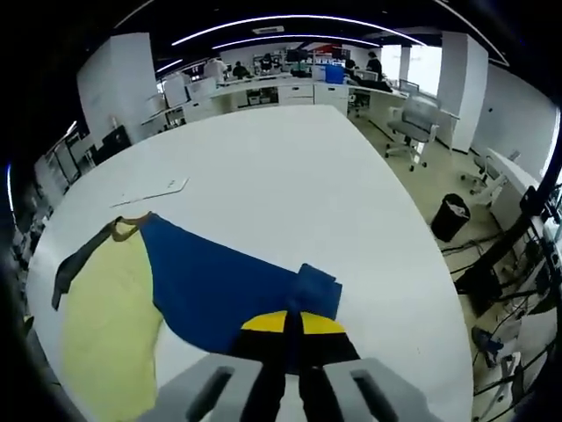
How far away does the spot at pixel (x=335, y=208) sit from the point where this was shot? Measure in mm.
Looking through the camera, the spot at pixel (x=335, y=208) is about 280 millimeters away.

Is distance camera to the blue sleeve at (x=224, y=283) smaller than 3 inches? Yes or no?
no

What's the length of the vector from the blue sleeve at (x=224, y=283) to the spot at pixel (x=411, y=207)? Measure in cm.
Measured in 3D, the distance from the blue sleeve at (x=224, y=283) to the spot at pixel (x=411, y=207) is 31.7 centimeters.

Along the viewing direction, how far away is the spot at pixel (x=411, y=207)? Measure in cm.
The spot at pixel (x=411, y=207) has a depth from the camera of 27.6 centimeters.

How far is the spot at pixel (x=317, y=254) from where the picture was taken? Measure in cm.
The spot at pixel (x=317, y=254) is at a depth of 22.9 centimeters.

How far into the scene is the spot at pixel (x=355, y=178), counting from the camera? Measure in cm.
The spot at pixel (x=355, y=178) lies at roughly 33.3 centimeters from the camera.

